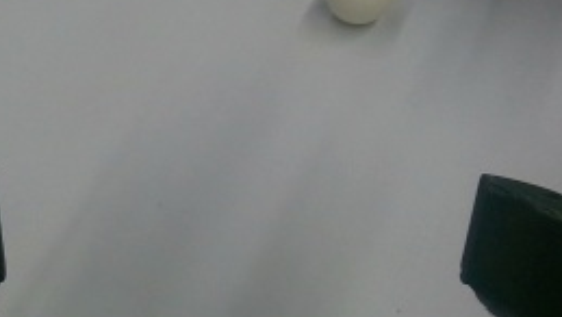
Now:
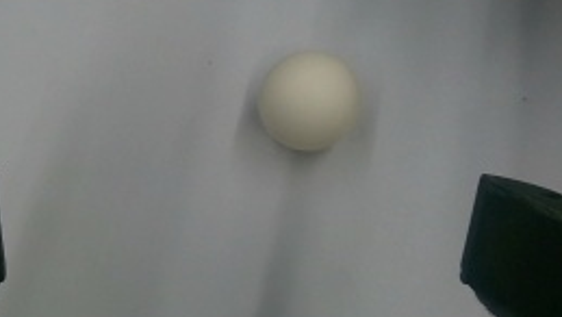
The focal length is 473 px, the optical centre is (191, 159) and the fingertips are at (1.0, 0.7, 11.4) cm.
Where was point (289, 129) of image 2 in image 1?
[346, 2]
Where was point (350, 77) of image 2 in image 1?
out of view
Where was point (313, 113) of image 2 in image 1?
out of view
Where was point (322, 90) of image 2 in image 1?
out of view
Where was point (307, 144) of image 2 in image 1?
[354, 14]
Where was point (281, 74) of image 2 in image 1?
out of view
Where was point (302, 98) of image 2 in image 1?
out of view
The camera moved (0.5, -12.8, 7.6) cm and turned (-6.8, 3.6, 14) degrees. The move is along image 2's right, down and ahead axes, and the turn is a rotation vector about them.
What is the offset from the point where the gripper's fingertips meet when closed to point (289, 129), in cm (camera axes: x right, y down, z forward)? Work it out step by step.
Match in image 1: (346, 2)
Lens distortion: small
Without the rotation = (346, 2) rotated by (6.8, -3.6, -14) degrees = (270, -91)
Shift in y = -91 - 129 = -220 px
Pixels from centre = -91 - 159 = -250 px
Depth = (focal length * move down - pixels from centre * move ahead) / shift = (473 * (-12.8) - (-250) * 7.6) / (-220) = (-6054.4 - (-1900)) / (-220) = -4154.4 / (-220) = 18.9 cm
Right of the camera = (x - centre x) * depth / focal length = (289 - 191) * 18.9 / 473 = 3.9 cm
Down from the camera = (y - centre y) * depth / focal length = (129 - 159) * 18.9 / 473 = -1.2 cm
Offset = (right, down, depth) - fingertips = (3.9, -1.2, 18.9) - (1.0, 0.7, 11.4) = (2.9, -1.9, 7.5) cm
Would the fingertips close on that exact spot? no
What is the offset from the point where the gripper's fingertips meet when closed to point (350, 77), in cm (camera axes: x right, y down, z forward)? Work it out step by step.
Match in image 1: out of view, so can't triangulate
Estimated depth ≈ 18.3 cm
Right of the camera = (x - centre x) * depth / focal length = (350 - 191) * 18.3 / 473 = 6.2 cm
Down from the camera = (y - centre y) * depth / focal length = (77 - 159) * 18.3 / 473 = -3.2 cm
Offset = (right, down, depth) - fingertips = (6.2, -3.2, 18.3) - (1.0, 0.7, 11.4) = (5.2, -3.9, 6.9) cm
Would the fingertips close on that exact spot? no
